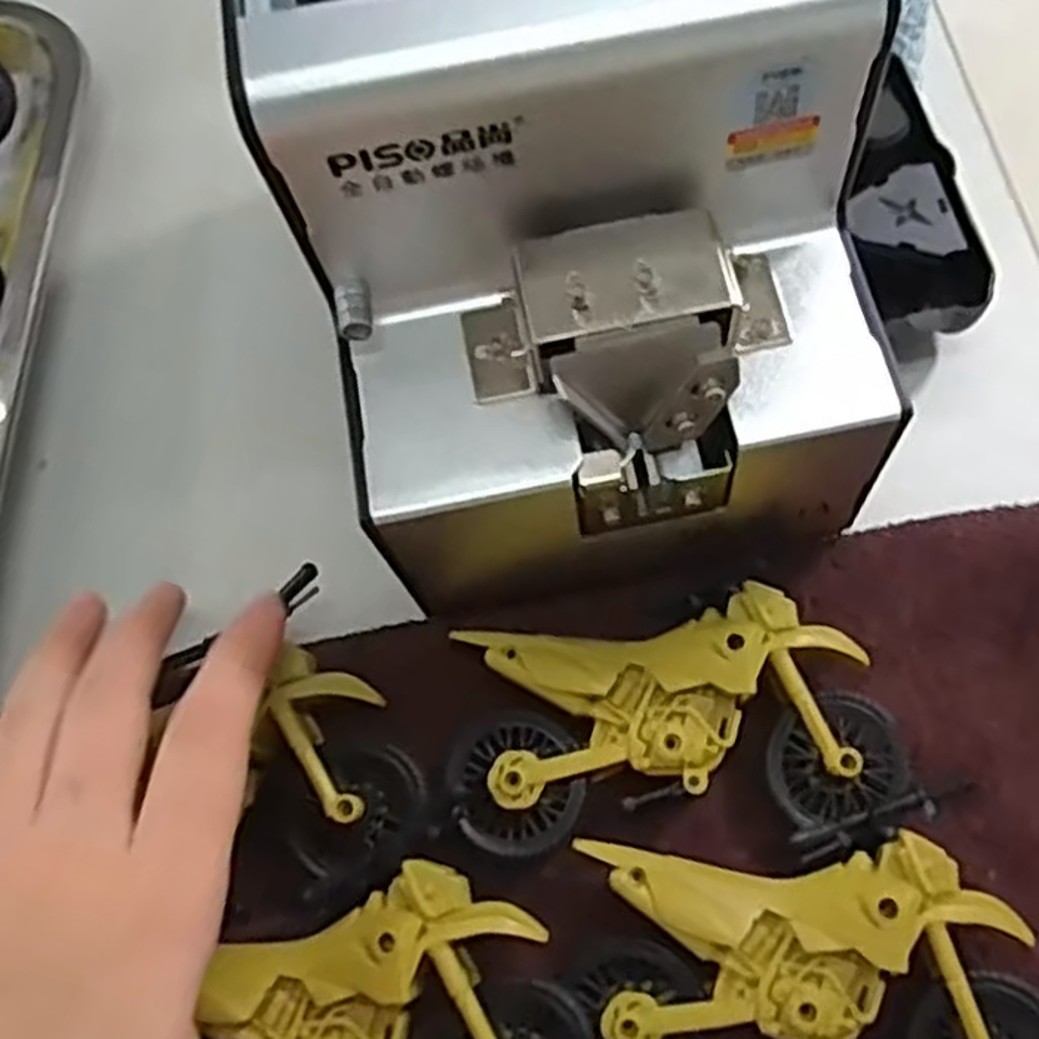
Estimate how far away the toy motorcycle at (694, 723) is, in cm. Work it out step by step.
Opposite edges: (483, 787), (891, 720)
Actual span ~ 10.9 cm
Span in pixels = sqrt((891 - 483)**2 + (787 - 720)**2) = 413 px
Focal length ~ 990 px
Depth = focal length * actual span / span in pixels = 990 * 10.9 / 413 = 26.1 cm
